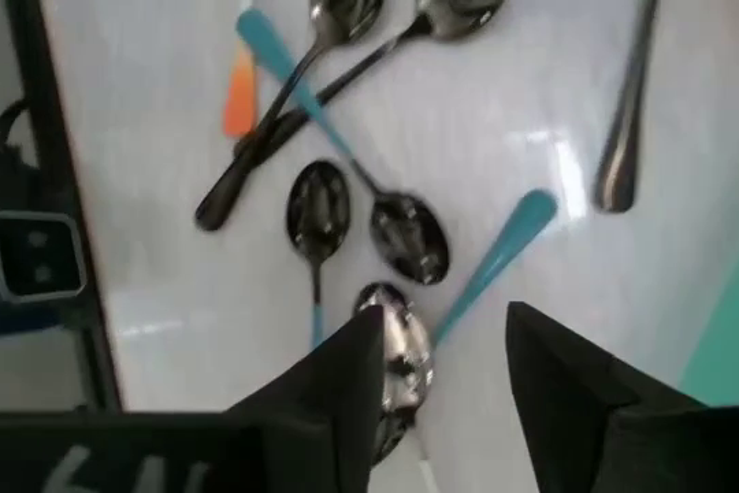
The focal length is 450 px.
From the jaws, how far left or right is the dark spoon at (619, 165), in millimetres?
right by 98

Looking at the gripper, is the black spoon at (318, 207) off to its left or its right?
left

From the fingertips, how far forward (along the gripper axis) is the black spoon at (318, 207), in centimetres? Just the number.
12.3

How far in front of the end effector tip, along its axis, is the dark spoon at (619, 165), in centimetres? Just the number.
12.4

